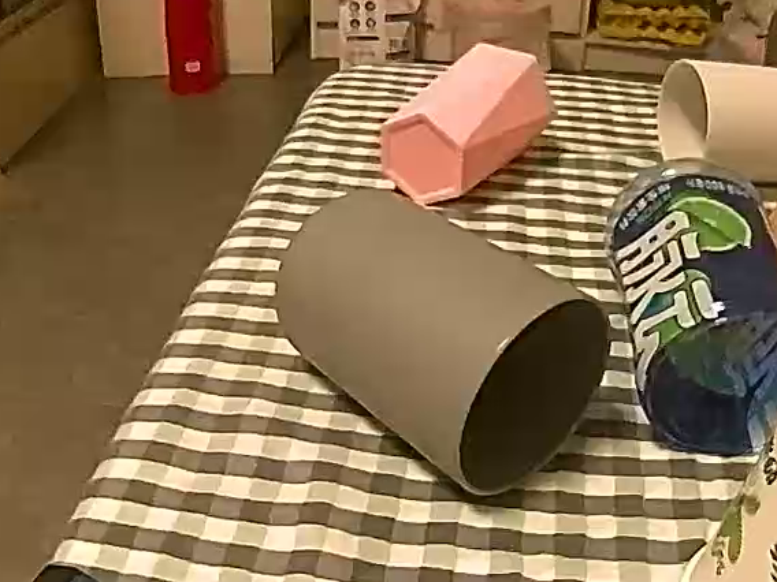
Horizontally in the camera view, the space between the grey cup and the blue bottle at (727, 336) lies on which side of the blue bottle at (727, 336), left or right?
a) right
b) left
b
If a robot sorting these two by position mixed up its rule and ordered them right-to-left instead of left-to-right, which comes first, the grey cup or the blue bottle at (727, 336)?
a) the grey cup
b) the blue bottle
b
